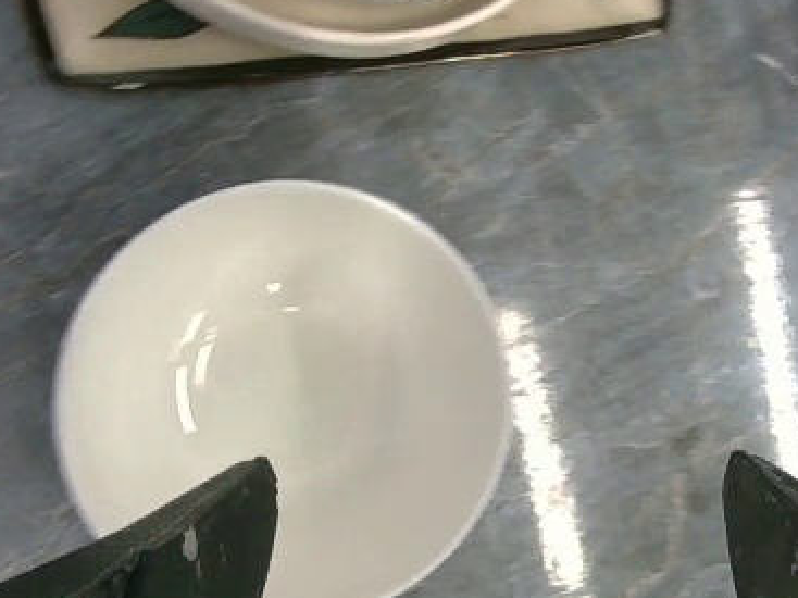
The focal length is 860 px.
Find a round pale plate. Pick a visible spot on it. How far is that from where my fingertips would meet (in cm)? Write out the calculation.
Where the fingertips would meet: at (498, 479), depth ≈ 14.9 cm
Round pale plate: at (294, 325), depth ≈ 27.1 cm
Ahead = object depth − fingertip depth = 27.1 − 14.9 = 12.2 cm
Right of the fingertips ≈ -6.6 cm
Down from the fingertips ≈ -3.4 cm
Distance = √(ahead² + right² + down²) = √(12.2² + (-6.6)² + (-3.4)²) = 14.3 cm
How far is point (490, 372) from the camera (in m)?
0.245
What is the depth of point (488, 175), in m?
0.307
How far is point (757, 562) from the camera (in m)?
0.130
